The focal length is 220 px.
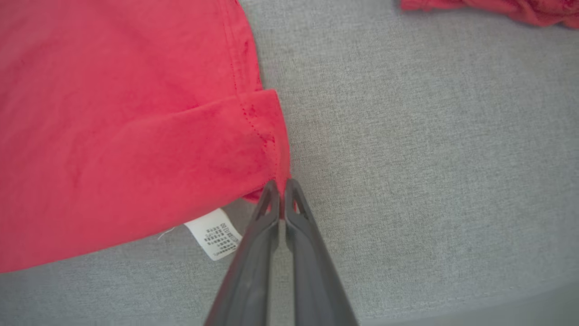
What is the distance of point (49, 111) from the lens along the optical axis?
0.536ft

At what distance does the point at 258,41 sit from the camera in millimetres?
157

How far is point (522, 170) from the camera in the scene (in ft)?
0.46

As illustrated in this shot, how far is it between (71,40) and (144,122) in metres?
0.11

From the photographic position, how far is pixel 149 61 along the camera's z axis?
0.16m

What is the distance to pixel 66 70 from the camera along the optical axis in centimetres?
16.6

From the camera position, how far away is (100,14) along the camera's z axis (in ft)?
0.55

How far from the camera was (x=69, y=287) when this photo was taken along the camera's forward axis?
0.15 meters

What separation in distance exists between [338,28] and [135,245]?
8.29 inches

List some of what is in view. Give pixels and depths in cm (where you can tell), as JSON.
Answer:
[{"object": "garment", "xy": [113, 136], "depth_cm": 15.6}, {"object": "white care label", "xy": [212, 235]}]

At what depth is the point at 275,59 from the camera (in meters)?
0.15

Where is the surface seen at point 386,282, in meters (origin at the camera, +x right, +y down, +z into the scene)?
(0.062, 0.067, 0.139)

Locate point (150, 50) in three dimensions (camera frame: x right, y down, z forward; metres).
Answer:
(-0.105, -0.097, 0.162)

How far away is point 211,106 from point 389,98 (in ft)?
0.40

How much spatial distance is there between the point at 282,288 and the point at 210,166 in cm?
9.2
